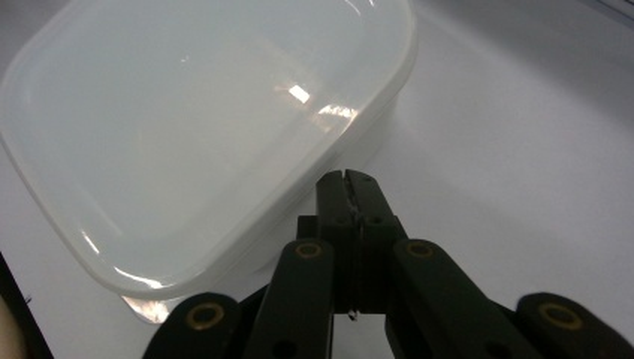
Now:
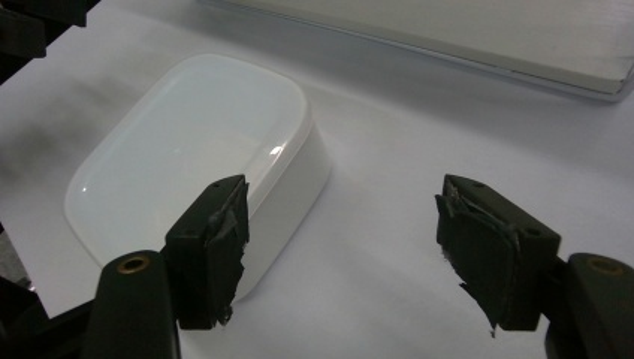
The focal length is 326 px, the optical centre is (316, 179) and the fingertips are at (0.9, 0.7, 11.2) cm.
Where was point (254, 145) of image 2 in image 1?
[313, 85]
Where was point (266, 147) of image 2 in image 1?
[331, 98]
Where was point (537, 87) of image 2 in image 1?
out of view
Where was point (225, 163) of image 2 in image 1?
[254, 101]
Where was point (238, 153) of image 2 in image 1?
[280, 84]
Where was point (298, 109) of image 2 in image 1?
[395, 53]
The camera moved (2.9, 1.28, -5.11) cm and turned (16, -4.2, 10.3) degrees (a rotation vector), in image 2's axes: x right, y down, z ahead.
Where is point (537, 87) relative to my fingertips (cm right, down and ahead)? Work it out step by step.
Match in image 1: out of view, so can't triangulate
Depth by eye ≈ 19.2 cm
Right of the camera ≈ 13.2 cm
Down from the camera ≈ -5.5 cm
Offset = (right, down, depth) − fingertips = (13.2, -5.5, 19.2) − (0.9, 0.7, 11.2) = (12.3, -6.2, 8.0) cm
Between the fingers? no
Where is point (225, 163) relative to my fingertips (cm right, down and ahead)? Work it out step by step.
Match in image 1: (254, 101)
Lens distortion: small
Corrected for the turn = (254, 101) rotated by (-16, 4.2, -10.3) degrees = (275, 203)
Parallax in x = 275 − 225 = 50 px
Pixels from centre = 275 − 316 = -41 px
Depth = (focal length × move right − pixels from centre × move ahead) ÷ parallax = (326 × 2.9 − (-41) × (-5.11)) ÷ 50 = (945.4 − 209.51) ÷ 50 = 735.89 ÷ 50 = 14.7 cm
Right of the camera = (x − centre x) × depth ÷ focal length = (225 − 316) × 14.7 ÷ 326 = -4.1 cm
Down from the camera = (y − centre y) × depth ÷ focal length = (163 − 179) × 14.7 ÷ 326 = -0.7 cm
Offset = (right, down, depth) − fingertips = (-4.1, -0.7, 14.7) − (0.9, 0.7, 11.2) = (-5.0, -1.4, 3.5) cm
Between the fingers? no
